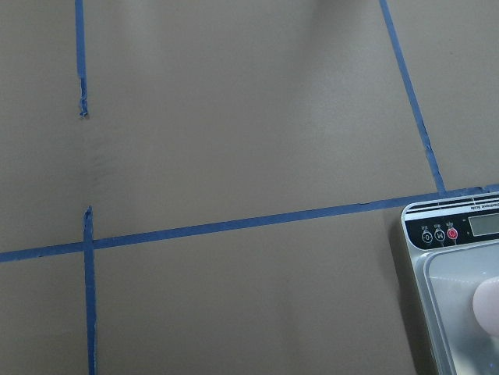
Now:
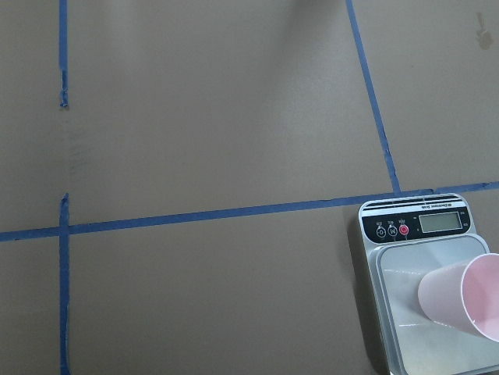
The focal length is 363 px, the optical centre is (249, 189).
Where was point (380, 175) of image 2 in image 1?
[422, 174]
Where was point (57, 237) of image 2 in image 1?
[81, 253]
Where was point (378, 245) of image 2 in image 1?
[424, 252]
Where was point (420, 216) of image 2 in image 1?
[470, 218]
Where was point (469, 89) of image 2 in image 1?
out of view
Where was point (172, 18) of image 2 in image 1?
[191, 16]
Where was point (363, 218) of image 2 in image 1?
[407, 222]
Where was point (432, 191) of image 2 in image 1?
[481, 190]
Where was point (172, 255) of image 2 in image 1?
[201, 268]
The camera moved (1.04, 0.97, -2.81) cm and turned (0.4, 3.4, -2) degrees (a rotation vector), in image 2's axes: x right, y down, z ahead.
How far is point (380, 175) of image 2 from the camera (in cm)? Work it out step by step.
Same point in image 1: (422, 174)
Lens distortion: small
With the camera's turn undone = (422, 174) rotated by (-0.4, -3.4, 2) degrees = (397, 182)
Shift in x = 397 − 380 = 17 px
Pixels from centre = 397 − 249 = 148 px
Depth = (focal length × move right − pixels from centre × move ahead) ÷ shift = (363 × 1.04 − 148 × (-2.81)) ÷ 17 = (377.52 − (-415.88)) ÷ 17 = 793.4 ÷ 17 = 46.7 cm
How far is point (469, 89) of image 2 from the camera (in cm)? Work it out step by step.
Same point in image 1: out of view, so can't triangulate
Depth ≈ 52.5 cm
